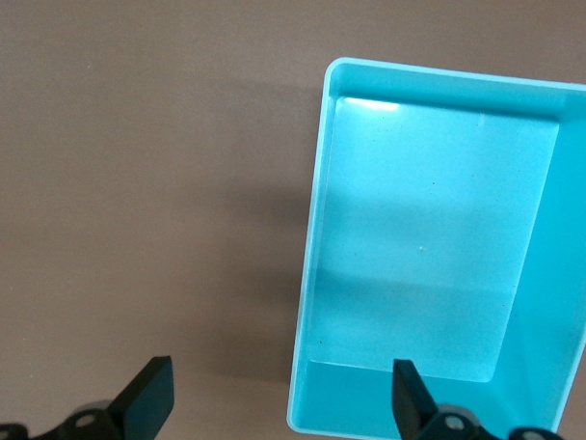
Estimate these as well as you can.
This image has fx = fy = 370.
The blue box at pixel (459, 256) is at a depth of 15.6 inches.
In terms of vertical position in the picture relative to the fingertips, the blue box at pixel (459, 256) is further up.
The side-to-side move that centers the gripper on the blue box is 6.8 inches to the right.
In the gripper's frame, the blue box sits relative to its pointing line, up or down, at 0.3 inches up.
